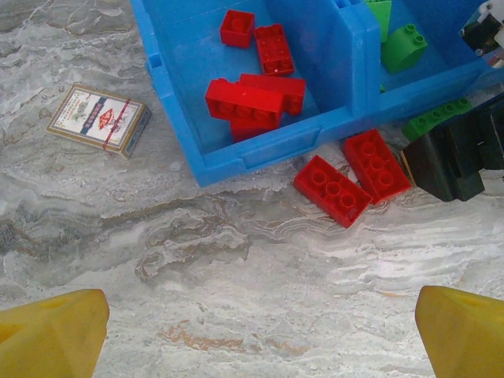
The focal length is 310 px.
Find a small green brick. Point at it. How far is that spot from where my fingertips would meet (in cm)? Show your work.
Where the fingertips would meet: pixel (260, 305), depth ≈ 9.3 cm
Small green brick: pixel (405, 46), depth ≈ 31.0 cm
Ahead = object depth − fingertip depth = 31.0 − 9.3 = 21.7 cm
Right of the fingertips ≈ 15.0 cm
Down from the fingertips ≈ -18.0 cm
Straight-line distance = √(ahead² + right² + down²) = √(21.7² + 15.0² + (-18.0)²) = 31.9 cm
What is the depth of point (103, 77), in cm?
35.1
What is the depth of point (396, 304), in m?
0.26
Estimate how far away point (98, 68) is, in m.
0.36
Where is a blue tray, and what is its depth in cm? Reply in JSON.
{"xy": [333, 35], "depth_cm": 23.9}
